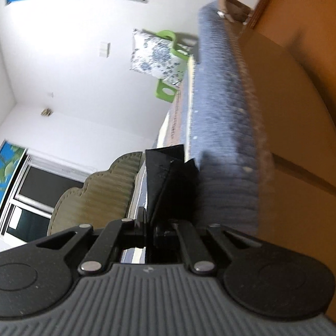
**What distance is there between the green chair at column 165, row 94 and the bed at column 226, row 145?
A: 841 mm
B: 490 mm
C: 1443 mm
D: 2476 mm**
C

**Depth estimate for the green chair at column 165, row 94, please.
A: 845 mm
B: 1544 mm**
B

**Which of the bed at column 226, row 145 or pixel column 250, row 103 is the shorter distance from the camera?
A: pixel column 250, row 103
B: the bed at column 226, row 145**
B

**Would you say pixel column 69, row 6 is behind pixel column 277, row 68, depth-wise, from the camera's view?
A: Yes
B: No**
A

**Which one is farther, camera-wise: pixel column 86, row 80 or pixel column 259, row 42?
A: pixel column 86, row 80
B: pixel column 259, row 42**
A

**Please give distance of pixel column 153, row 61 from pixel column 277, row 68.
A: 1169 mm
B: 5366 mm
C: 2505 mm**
A

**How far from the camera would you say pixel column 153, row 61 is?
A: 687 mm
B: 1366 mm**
B

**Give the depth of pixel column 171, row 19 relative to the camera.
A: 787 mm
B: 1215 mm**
B

